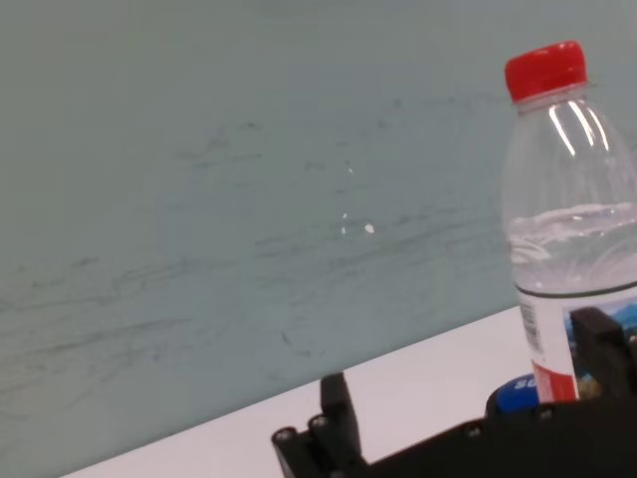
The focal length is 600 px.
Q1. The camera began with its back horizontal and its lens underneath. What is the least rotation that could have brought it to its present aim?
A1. 80°.

